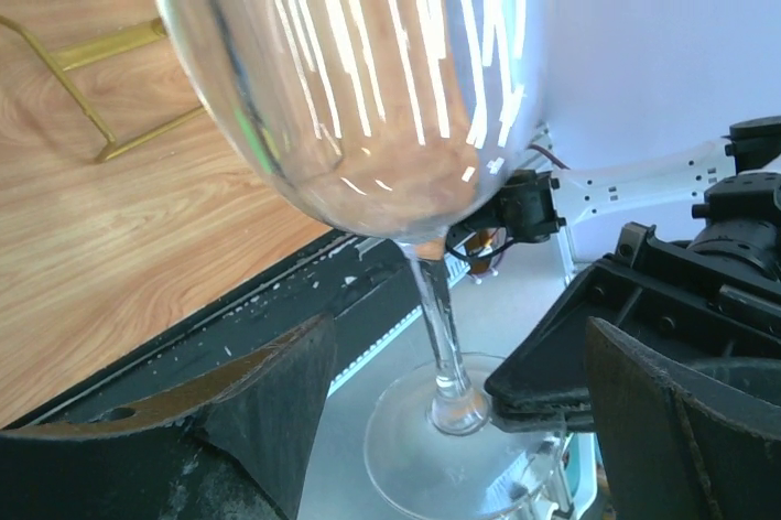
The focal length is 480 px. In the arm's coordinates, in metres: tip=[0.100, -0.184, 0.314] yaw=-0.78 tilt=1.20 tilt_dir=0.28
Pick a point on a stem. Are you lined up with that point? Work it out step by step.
Stem: pixel (457, 413)
Spot straight below the gripper: (118, 302)
Offset right in the image ≈ 0.001 m
Offset up in the image ≈ -0.028 m
Image right, in the arm's axes = (cos(yaw), sin(yaw)) = (cos(-0.78), sin(-0.78)) = (0.711, -0.703)
Image up, in the arm's axes = (-sin(yaw), cos(yaw)) = (0.703, 0.711)
Move = offset right × image right + offset up × image up = 0.001 × (0.711, -0.703) + (-0.028) × (0.703, 0.711) = (-0.019, -0.021) m
New position = tip + move = (0.100, -0.184) + (-0.019, -0.021) = (0.081, -0.205) m
Distance to move = √((-0.019)² + (-0.021)²) = 0.028 m
Lined up (within 0.02 m)? 0.028 ≥ 0.02, so no
